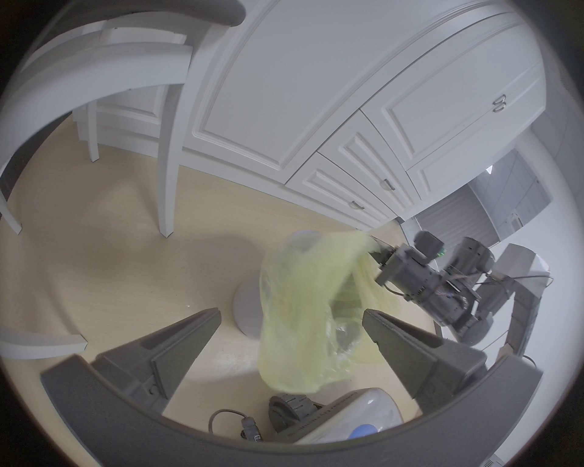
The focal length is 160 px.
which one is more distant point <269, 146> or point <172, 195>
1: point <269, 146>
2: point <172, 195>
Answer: 1: point <269, 146>
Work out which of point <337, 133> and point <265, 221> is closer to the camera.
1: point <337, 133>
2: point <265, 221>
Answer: 1: point <337, 133>
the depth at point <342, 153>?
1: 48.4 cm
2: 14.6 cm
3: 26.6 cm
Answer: 1: 48.4 cm
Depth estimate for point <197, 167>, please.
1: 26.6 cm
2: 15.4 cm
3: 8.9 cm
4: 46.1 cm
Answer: 4: 46.1 cm
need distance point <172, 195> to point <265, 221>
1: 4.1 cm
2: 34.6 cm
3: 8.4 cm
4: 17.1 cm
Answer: 2: 34.6 cm
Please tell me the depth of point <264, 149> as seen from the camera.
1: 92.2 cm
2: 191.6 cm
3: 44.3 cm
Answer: 3: 44.3 cm
